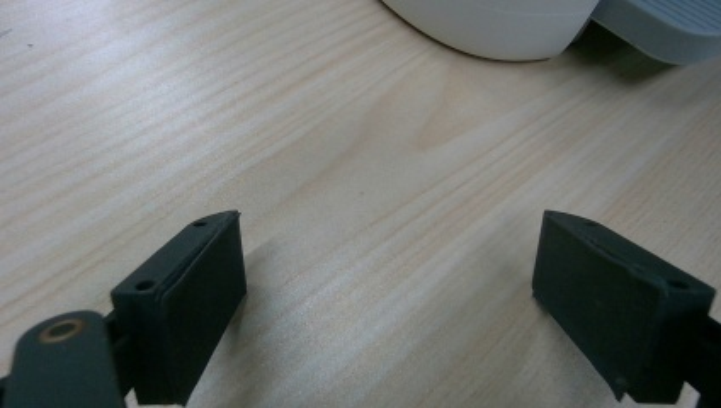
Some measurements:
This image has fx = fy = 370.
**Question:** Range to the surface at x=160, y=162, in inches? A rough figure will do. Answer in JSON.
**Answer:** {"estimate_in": 5}

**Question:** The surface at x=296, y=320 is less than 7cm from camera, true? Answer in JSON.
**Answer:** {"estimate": false}

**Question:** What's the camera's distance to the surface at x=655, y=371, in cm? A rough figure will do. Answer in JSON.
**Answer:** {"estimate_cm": 6}

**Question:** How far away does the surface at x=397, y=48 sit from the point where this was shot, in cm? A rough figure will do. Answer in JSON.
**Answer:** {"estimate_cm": 17}

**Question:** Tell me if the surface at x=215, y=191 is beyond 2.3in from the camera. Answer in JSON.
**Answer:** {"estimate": true}

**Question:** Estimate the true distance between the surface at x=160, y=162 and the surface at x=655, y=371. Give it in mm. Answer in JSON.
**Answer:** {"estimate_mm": 150}

